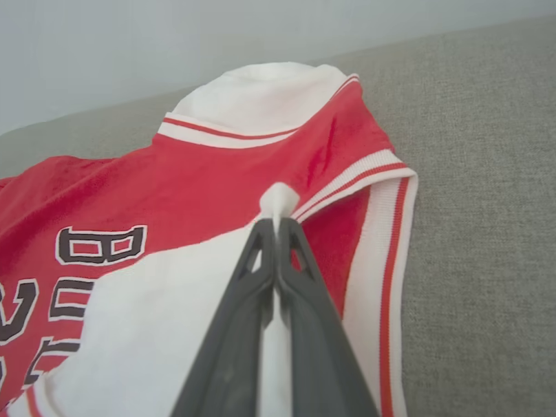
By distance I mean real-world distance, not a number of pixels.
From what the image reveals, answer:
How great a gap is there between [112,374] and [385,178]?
0.13m

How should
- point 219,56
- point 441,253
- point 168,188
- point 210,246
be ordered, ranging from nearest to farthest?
1. point 441,253
2. point 210,246
3. point 168,188
4. point 219,56

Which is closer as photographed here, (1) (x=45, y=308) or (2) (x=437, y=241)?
(2) (x=437, y=241)

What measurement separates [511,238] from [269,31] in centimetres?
37.9

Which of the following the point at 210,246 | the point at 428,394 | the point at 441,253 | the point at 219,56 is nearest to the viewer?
the point at 428,394

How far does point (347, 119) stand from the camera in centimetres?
15.6

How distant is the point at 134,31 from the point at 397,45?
0.39 m

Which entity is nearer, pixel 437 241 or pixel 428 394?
pixel 428 394

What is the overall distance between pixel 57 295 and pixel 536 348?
21.6 centimetres

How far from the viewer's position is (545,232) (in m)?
0.12

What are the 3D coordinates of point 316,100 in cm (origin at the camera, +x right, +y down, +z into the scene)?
(2.2, -6.0, 18.7)

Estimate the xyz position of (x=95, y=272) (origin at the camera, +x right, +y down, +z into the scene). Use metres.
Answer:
(-0.099, 0.034, 0.186)

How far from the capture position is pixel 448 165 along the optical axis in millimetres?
152

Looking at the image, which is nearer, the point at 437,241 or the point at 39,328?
the point at 437,241

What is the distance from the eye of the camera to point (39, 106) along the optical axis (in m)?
0.65

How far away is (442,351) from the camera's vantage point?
4.47 inches

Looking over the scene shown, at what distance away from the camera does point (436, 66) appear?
0.656 ft

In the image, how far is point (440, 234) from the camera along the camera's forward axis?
0.14 metres

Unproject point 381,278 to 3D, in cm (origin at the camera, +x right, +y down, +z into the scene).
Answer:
(4.0, 2.7, 13.2)

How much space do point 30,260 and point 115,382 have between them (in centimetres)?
12.0

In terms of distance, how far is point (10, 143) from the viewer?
0.41m

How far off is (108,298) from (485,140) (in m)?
0.19

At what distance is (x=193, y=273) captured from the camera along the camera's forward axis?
0.508 ft
